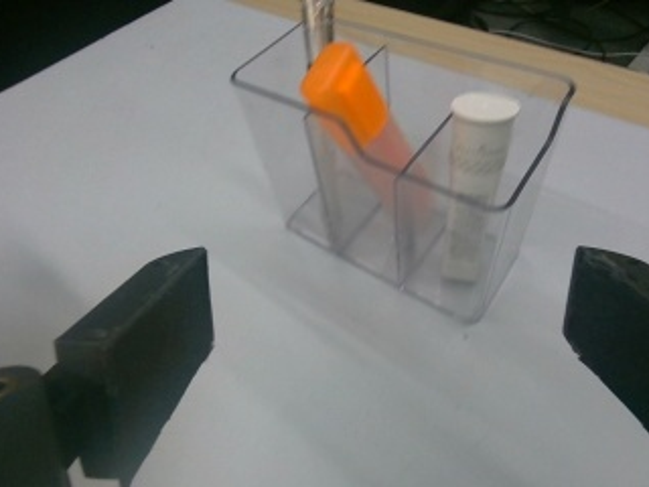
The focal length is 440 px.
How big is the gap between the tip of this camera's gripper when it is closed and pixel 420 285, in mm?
110

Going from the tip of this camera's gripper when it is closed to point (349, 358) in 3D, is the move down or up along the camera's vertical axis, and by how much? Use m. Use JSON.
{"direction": "down", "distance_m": 0.049}

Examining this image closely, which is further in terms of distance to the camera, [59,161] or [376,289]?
[59,161]

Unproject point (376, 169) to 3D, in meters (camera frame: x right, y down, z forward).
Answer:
(0.020, -0.028, 0.168)

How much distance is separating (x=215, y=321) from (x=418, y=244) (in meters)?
0.117

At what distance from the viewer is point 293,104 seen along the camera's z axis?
0.573 ft

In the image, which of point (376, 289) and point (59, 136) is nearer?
point (376, 289)

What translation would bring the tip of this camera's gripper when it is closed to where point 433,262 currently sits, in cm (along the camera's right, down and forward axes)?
(3.3, 0.2, 8.2)

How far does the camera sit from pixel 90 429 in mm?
64

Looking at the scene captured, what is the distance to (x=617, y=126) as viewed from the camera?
0.281m

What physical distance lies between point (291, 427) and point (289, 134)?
0.423 feet

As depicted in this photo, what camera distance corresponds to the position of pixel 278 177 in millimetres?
230

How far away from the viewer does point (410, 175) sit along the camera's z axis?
161mm

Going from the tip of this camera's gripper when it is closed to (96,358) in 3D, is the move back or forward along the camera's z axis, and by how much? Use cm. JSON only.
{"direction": "back", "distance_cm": 5.1}

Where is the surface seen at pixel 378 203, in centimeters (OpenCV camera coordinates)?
(2.3, -1.7, 18.5)

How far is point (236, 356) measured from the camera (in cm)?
22.3

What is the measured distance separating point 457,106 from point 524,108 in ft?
0.091

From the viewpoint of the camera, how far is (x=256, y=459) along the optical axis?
191 millimetres

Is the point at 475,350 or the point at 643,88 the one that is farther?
the point at 643,88

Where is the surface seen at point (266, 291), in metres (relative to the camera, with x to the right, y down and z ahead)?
(-0.031, 0.026, 0.244)

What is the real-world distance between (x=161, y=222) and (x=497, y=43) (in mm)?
333

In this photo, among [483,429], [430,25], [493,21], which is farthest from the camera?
[493,21]

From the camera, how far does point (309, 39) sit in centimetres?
20.8

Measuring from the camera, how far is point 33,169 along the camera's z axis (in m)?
0.342

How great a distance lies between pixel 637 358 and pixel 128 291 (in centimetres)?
8.7

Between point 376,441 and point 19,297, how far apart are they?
0.223 m

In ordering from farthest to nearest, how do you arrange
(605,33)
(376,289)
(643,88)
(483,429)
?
(605,33) > (643,88) > (376,289) > (483,429)
